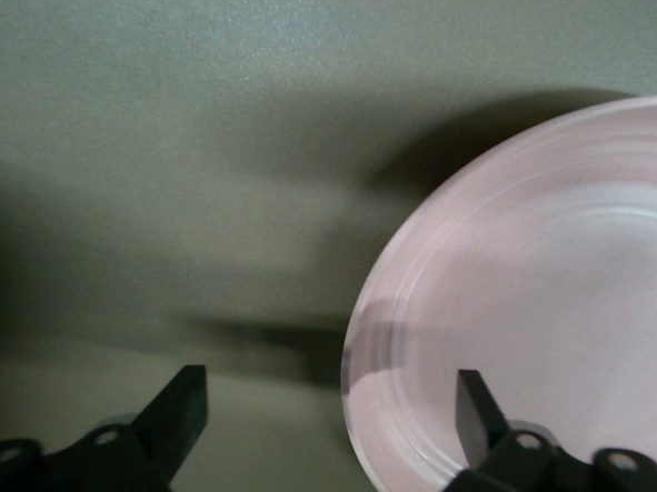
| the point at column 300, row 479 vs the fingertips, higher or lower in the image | Lower. |
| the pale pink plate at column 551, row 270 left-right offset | 0.083 meters to the right. |
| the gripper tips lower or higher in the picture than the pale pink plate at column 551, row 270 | Lower. |
